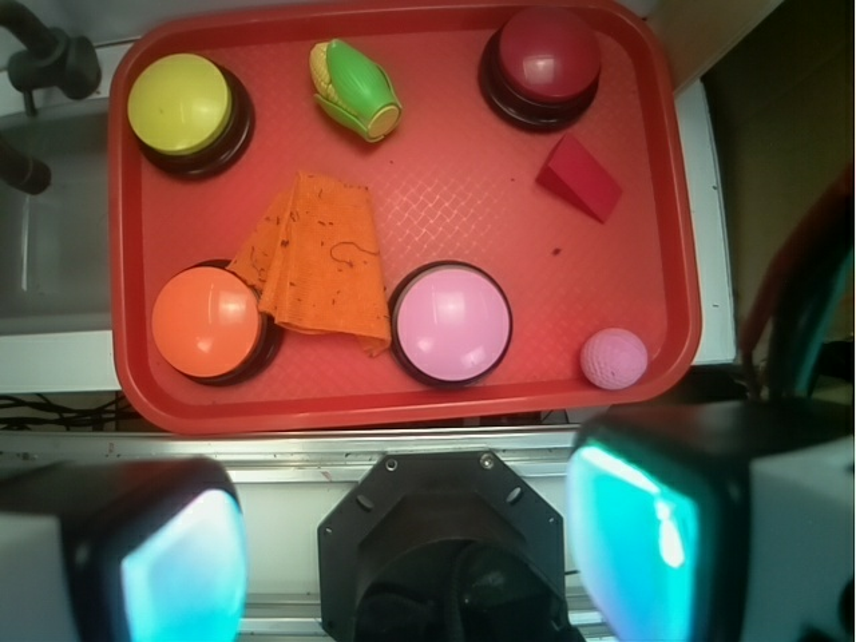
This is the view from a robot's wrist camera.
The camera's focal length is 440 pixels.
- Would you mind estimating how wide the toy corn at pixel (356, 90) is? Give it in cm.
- About 4.2cm
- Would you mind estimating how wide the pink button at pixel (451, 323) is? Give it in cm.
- About 7.3cm
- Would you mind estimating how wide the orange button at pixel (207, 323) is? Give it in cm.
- About 6.8cm
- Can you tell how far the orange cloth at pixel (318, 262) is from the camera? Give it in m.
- About 0.279m
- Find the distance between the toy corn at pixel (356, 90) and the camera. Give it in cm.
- About 26.8cm
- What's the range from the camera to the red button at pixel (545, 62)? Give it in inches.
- About 10.9in
